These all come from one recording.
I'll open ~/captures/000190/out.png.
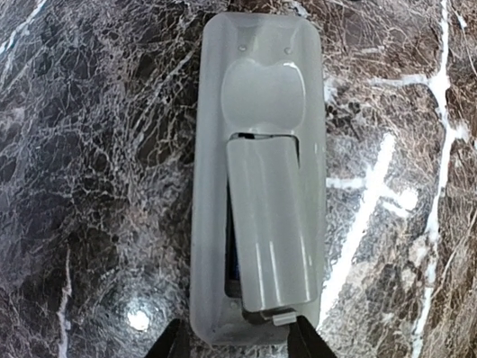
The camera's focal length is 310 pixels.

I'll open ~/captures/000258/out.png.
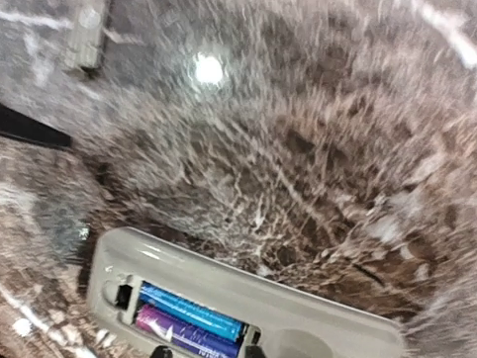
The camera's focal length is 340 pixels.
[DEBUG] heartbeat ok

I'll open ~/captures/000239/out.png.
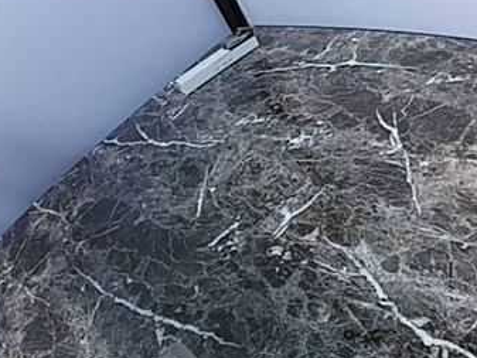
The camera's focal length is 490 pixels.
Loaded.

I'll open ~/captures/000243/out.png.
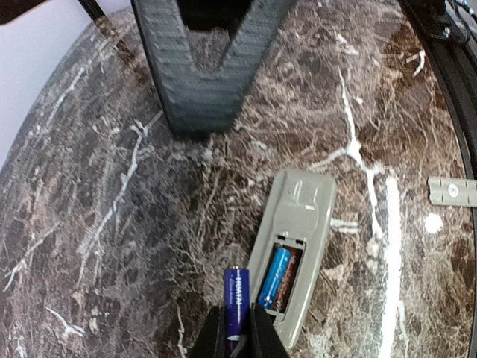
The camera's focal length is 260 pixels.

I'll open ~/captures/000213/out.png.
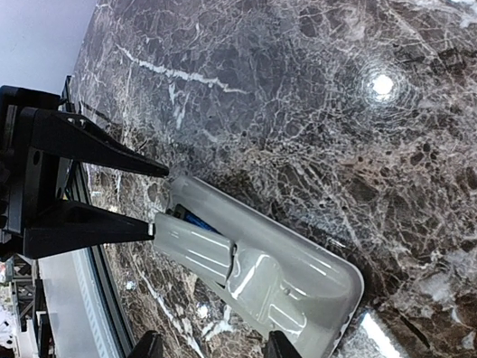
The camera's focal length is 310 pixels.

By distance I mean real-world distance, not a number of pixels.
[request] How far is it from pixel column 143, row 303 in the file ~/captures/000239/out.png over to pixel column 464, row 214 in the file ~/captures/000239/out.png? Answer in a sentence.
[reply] The distance is about 31.1 centimetres.
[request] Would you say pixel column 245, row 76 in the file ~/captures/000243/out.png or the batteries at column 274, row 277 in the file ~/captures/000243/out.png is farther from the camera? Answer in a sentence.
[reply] The batteries at column 274, row 277 in the file ~/captures/000243/out.png is farther.
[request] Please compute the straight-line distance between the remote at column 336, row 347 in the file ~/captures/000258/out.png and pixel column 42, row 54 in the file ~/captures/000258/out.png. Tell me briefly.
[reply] About 21.1 centimetres apart.
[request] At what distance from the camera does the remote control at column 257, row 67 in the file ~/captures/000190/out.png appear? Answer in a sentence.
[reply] It's about 10.6 centimetres away.
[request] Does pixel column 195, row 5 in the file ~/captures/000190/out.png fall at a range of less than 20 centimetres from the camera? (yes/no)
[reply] Yes
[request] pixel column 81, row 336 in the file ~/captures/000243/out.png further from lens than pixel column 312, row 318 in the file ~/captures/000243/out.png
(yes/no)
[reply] Yes
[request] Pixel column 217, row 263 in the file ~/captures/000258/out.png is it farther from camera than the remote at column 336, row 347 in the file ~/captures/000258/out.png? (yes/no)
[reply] Yes
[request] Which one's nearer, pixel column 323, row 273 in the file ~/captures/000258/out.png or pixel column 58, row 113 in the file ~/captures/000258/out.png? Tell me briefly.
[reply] Closer: pixel column 323, row 273 in the file ~/captures/000258/out.png
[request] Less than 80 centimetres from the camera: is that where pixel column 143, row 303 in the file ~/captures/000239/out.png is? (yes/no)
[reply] Yes
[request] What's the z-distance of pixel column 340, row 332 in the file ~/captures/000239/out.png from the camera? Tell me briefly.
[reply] 34.1 centimetres.
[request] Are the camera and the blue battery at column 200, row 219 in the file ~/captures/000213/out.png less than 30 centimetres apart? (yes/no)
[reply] Yes
